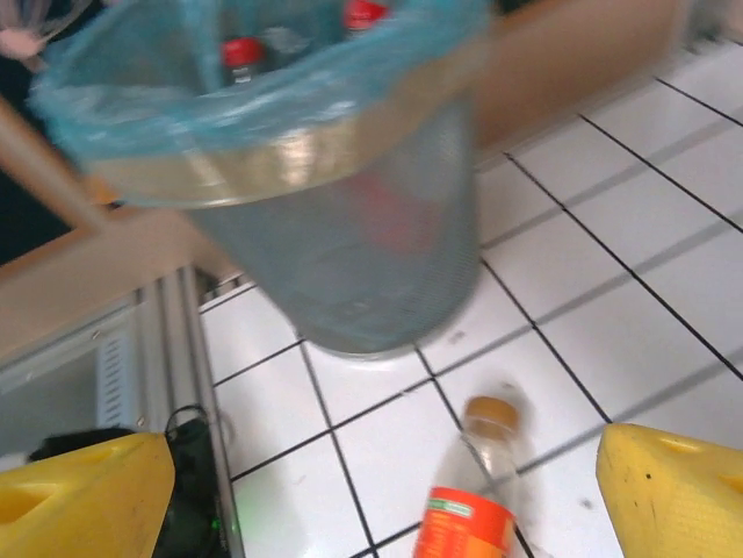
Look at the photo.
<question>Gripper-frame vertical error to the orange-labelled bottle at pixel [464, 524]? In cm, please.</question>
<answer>18.5 centimetres down.</answer>
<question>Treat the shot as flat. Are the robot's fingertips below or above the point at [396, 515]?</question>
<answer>Above.</answer>
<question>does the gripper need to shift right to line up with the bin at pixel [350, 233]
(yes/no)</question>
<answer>No.</answer>
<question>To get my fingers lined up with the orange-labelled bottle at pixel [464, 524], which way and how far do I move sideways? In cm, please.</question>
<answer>5.5 centimetres to the right.</answer>
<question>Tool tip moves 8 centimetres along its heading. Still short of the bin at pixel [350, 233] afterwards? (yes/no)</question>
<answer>Yes.</answer>
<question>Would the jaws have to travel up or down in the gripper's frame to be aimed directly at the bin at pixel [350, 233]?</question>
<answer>Down.</answer>
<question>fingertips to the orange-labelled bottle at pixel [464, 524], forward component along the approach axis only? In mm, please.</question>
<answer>Approximately 117 millimetres.</answer>
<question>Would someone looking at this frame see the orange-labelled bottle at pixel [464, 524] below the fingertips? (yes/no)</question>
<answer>Yes.</answer>
